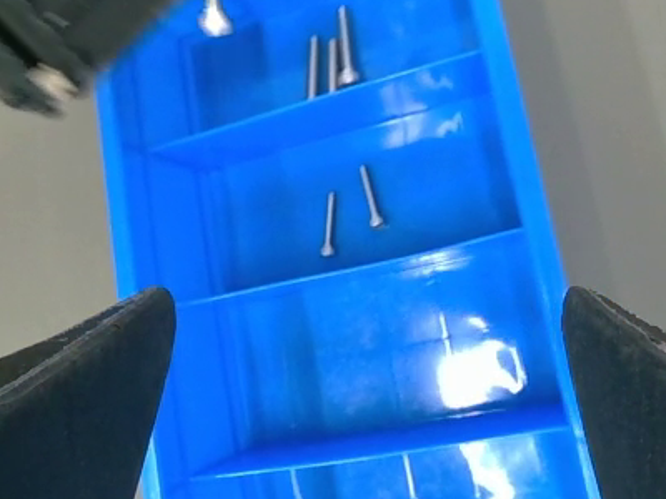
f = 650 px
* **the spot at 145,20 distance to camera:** 10.3 in
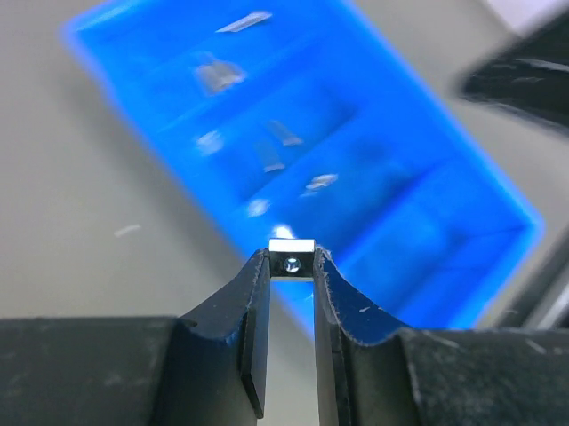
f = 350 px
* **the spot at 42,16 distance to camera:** 12.5 in
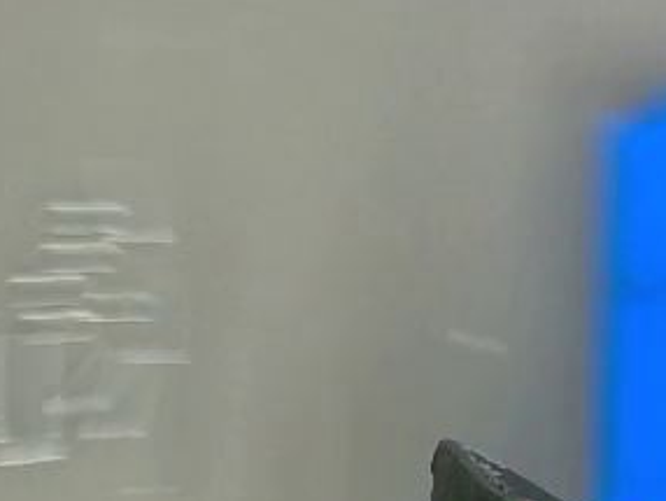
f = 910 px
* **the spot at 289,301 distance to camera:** 14.5 in
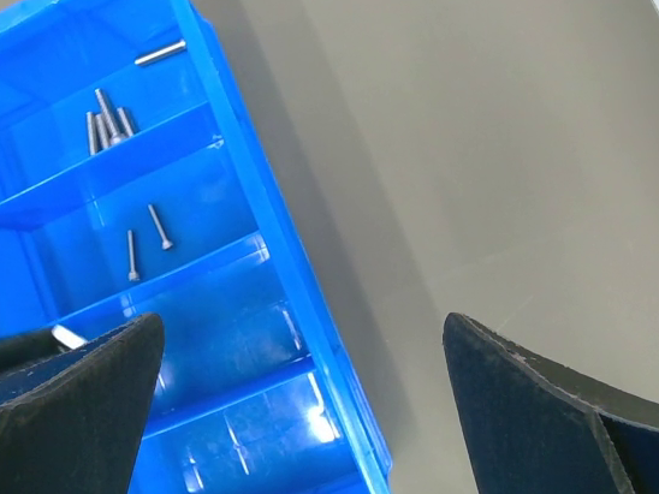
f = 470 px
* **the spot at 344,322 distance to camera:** 12.4 in
